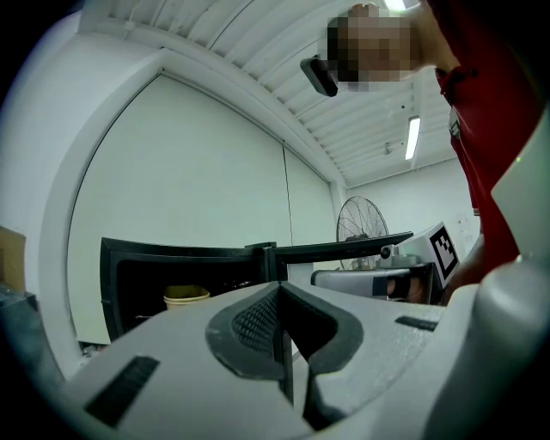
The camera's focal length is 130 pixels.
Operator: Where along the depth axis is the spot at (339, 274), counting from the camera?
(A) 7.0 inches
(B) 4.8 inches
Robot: (B)
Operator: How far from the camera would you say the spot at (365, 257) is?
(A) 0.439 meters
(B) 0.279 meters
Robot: (B)
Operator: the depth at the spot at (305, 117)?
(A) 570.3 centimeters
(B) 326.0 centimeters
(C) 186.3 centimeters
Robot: (C)
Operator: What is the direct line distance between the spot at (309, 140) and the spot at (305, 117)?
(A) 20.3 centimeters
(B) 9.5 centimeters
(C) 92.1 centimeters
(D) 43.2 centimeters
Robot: (D)
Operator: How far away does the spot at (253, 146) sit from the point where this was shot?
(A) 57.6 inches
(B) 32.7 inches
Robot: (A)
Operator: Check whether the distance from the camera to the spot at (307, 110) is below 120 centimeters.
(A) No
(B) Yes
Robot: (A)
